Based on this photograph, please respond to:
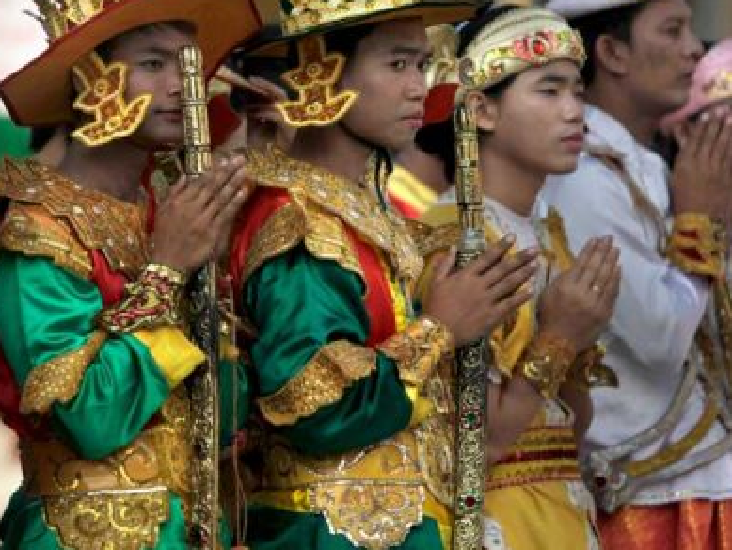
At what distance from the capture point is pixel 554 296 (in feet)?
37.4

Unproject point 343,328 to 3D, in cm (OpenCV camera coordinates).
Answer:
(-5, 11, 1036)

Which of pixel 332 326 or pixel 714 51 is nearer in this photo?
pixel 332 326

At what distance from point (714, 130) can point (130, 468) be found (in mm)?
3208

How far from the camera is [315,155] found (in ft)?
36.2

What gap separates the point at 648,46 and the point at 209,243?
13.1 ft

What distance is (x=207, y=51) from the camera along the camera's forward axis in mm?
11032

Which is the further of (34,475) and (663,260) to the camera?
(663,260)

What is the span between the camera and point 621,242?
12830 millimetres

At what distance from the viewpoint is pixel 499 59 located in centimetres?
1204

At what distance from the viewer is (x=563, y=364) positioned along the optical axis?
1133cm

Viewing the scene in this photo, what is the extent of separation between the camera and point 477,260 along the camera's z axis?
10723 millimetres

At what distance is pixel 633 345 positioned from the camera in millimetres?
12645

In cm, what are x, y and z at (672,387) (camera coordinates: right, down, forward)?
(78, 29, 1305)

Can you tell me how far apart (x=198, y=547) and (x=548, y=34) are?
251 cm

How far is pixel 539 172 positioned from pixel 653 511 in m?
1.26

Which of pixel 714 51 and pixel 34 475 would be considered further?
pixel 714 51

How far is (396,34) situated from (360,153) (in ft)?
0.90

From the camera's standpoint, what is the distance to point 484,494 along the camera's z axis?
437 inches

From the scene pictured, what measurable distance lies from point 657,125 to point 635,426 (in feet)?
5.84

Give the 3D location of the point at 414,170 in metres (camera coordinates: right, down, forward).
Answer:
(0.15, -0.32, 15.65)
